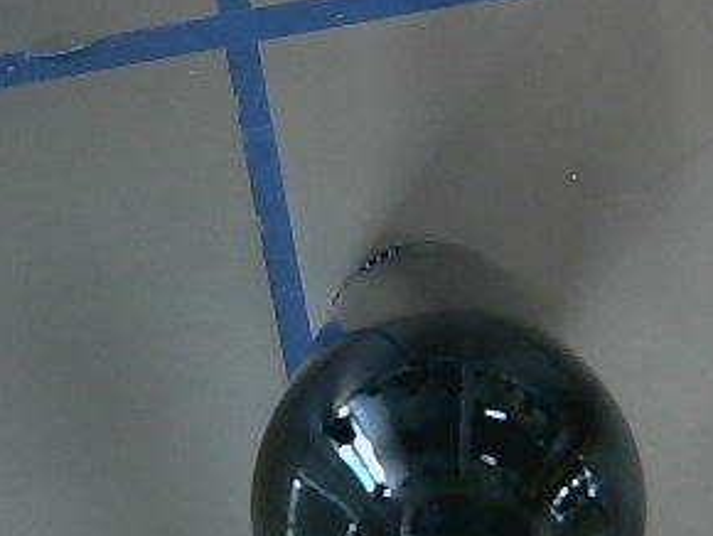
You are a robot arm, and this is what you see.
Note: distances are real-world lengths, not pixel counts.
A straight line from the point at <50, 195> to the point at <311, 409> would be eighteen centimetres long.
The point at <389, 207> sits thirty-five centimetres from the camera.
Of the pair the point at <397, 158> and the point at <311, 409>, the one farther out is the point at <397, 158>.
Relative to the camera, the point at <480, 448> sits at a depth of nineteen centimetres.
